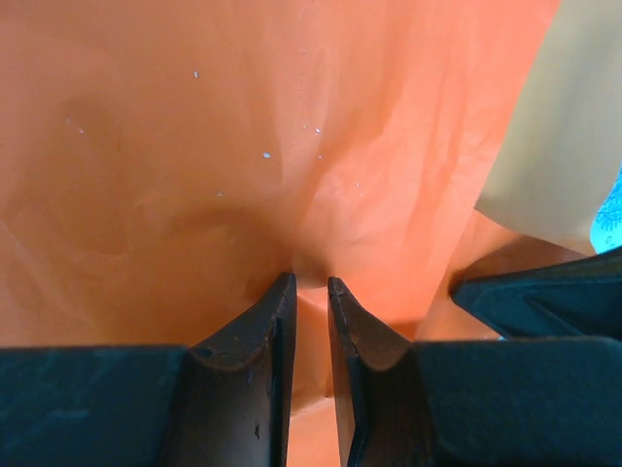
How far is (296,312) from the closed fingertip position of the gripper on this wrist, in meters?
0.014

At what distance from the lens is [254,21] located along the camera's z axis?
11.8 cm

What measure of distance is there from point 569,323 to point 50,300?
0.725 ft

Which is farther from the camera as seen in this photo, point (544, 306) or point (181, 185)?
point (544, 306)

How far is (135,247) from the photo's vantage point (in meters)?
0.129

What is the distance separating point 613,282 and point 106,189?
0.210 m

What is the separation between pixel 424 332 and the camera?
0.202 m

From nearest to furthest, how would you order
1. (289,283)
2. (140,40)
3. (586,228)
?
(140,40) → (289,283) → (586,228)

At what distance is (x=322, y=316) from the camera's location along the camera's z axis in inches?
6.41

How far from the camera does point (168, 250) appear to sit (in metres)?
0.133

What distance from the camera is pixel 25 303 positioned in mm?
119

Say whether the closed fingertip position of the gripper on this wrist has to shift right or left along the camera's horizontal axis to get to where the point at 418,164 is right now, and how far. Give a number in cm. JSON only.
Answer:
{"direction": "right", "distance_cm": 4.7}

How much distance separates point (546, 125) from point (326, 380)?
18.2 centimetres

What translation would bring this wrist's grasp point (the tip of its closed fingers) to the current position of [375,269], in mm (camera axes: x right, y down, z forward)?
(29, -3, 21)

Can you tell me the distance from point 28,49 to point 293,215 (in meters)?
0.092

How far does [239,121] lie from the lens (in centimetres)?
12.7

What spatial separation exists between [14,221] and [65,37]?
2.13 inches

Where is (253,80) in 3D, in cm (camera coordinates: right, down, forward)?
(-1.8, -5.1, 12.5)

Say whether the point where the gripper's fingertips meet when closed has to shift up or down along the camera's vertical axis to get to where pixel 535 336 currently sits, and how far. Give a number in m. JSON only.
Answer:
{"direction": "down", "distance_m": 0.033}

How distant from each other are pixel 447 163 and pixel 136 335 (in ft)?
0.493

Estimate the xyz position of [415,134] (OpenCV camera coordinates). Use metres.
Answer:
(0.046, -0.042, 0.161)

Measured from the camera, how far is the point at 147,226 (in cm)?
12.7

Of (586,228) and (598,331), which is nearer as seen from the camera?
(598,331)

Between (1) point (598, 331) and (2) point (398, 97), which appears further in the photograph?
(1) point (598, 331)

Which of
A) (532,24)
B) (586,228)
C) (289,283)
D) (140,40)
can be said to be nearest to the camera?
(140,40)

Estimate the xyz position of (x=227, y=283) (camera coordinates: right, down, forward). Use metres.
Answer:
(-0.030, 0.019, 0.144)

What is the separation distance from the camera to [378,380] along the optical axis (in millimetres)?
43
